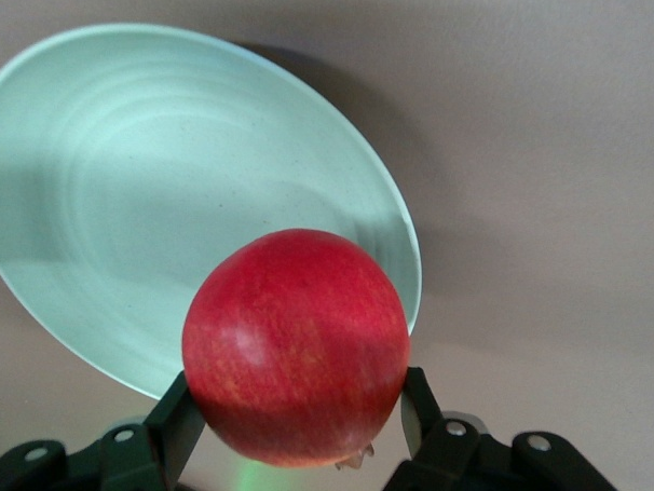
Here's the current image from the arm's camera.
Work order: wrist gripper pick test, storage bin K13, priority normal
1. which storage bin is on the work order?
The work order lists storage bin K13.
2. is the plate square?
no, it's round
3. Looking at this photo, is the plate at (113, 220) or the fruit at (297, 343) farther from where the picture was taken?
The plate
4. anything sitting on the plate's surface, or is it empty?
The plate looks empty, with the fruit held in front of its edge.
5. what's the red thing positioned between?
It's between the two black gripper fingers.
